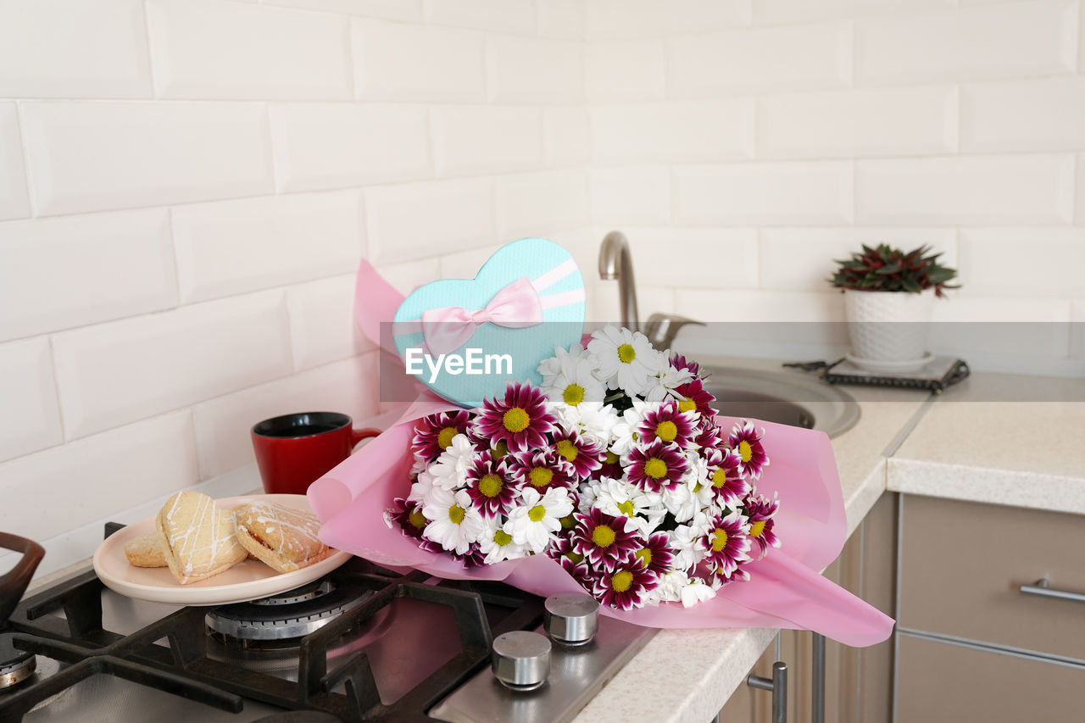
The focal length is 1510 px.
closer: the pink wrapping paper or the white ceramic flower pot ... The pink wrapping paper.
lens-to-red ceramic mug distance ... 144 cm.
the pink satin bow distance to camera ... 129 cm.
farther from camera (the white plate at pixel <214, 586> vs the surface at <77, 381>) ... The surface at <77, 381>.
